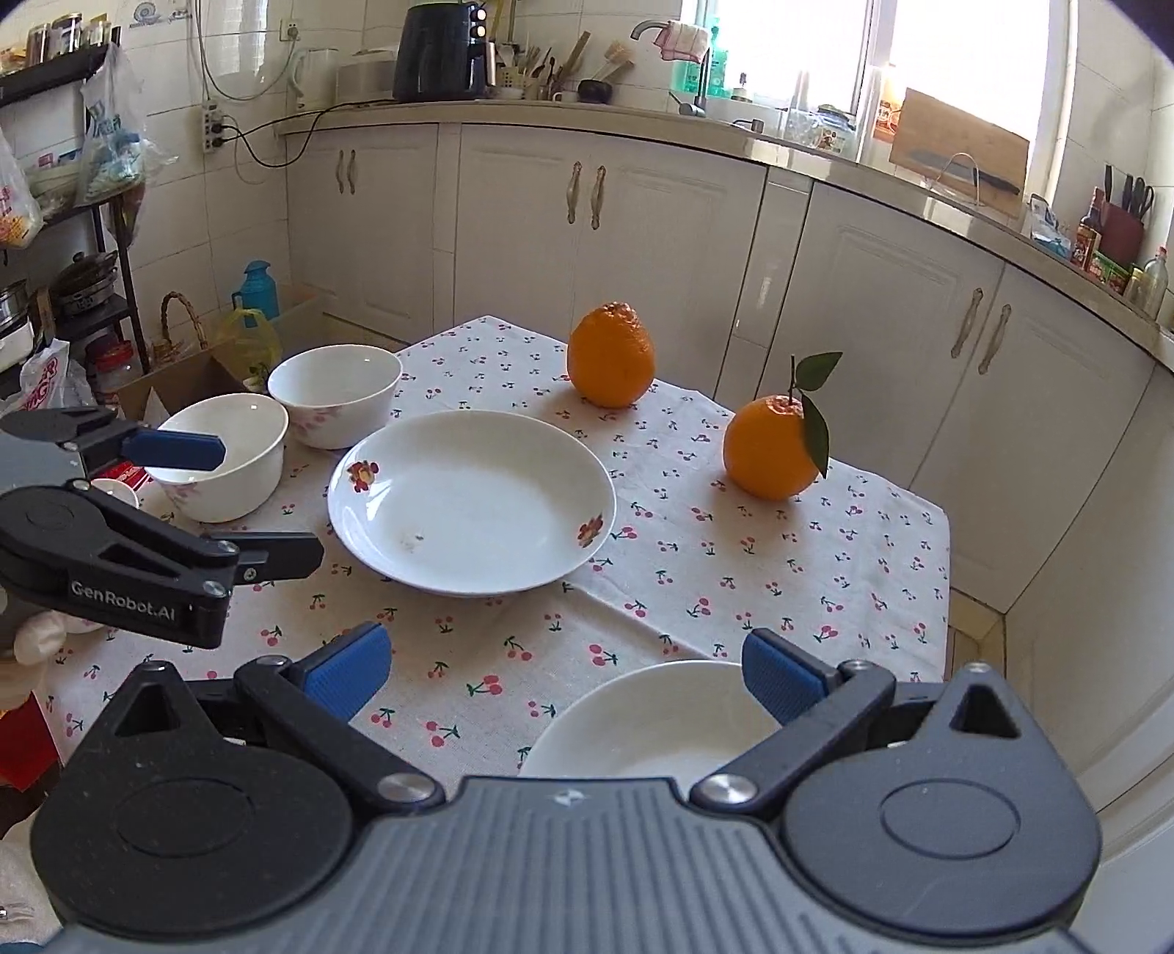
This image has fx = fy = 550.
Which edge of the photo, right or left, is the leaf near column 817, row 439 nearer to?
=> right
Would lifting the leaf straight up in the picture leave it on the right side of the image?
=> yes
